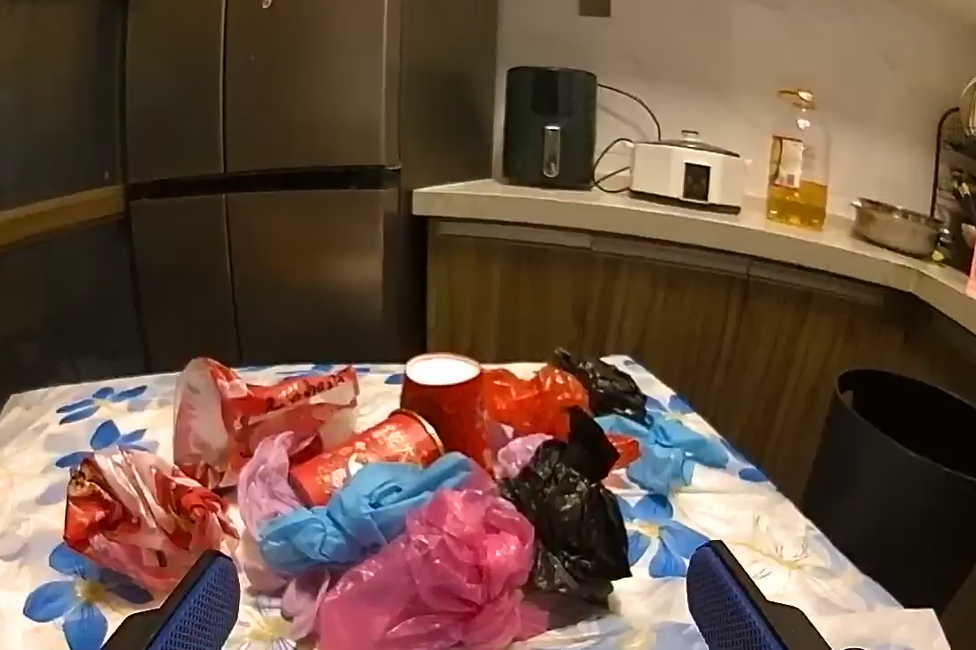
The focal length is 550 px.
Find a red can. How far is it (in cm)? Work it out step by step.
Pixel: (398, 440)
Endpoints: (300, 497), (430, 427)
Span in pixels = sqrt((430 - 300)^2 + (497 - 427)^2) = 148 px
Real span: about 8.8 cm
Depth = focal length * real span / span in pixels = 550 * 8.8 / 148 = 32.7 cm
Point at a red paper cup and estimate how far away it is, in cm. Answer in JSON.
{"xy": [443, 383], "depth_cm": 35.1}
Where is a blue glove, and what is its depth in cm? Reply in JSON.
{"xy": [363, 517], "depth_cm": 26.7}
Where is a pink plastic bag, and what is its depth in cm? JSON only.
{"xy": [443, 590], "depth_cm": 24.5}
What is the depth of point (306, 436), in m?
0.374
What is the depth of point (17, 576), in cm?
24.8
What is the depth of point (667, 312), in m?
0.954
